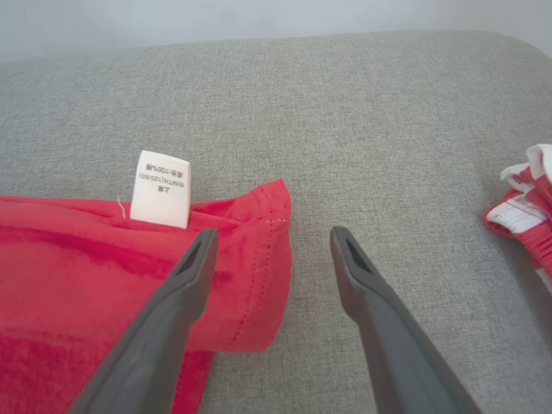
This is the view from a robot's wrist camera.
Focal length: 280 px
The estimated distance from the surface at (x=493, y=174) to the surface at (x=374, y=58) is 14 centimetres.
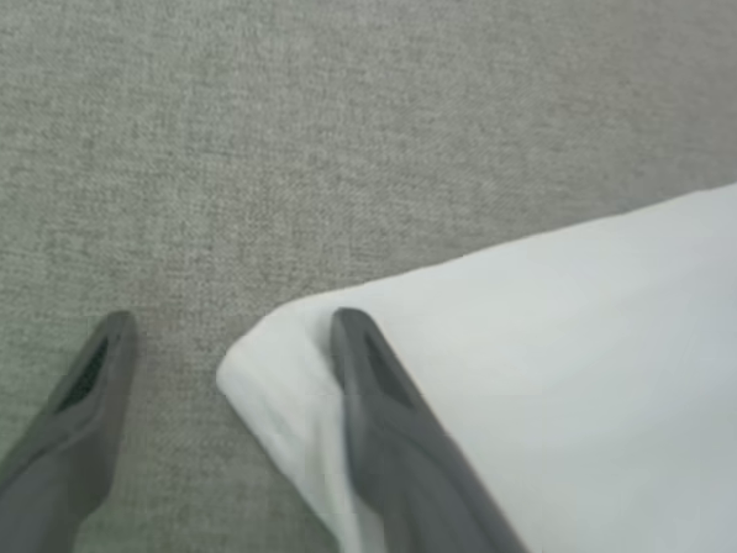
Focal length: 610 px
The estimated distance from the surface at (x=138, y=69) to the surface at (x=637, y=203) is 11 centimetres.
